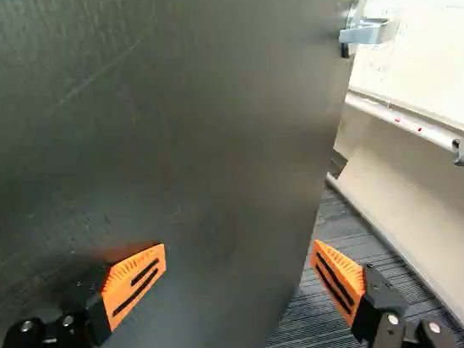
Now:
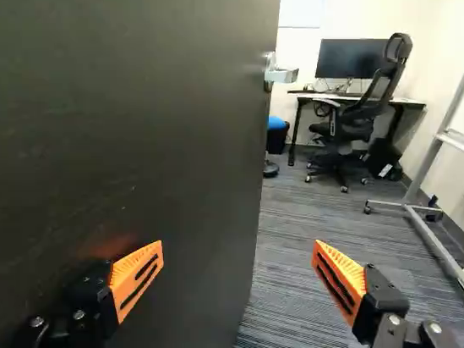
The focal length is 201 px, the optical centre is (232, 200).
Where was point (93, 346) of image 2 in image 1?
on the gripper
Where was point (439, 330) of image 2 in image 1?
on the gripper
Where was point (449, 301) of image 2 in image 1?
[331, 203]
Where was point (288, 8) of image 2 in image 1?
out of view
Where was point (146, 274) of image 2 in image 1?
on the gripper
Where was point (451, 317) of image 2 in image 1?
[333, 214]
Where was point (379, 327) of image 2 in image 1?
on the gripper
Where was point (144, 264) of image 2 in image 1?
on the gripper
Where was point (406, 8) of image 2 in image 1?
out of view
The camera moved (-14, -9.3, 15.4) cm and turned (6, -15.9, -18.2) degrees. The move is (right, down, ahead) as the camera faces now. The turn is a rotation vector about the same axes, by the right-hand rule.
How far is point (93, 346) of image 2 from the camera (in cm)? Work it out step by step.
Match in image 1: it moves with the camera, so can't triangulate
Depth by eye ≈ 9.1 cm
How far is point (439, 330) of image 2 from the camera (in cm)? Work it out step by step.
Match in image 1: it moves with the camera, so can't triangulate
Depth by eye ≈ 9.5 cm
